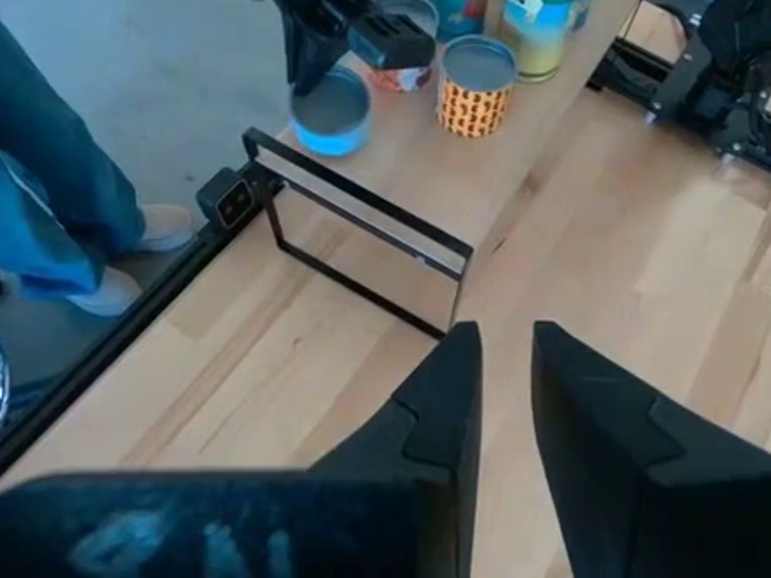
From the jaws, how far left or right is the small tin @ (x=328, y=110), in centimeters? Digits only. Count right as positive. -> -10.6
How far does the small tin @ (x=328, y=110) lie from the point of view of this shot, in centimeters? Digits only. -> 44.7
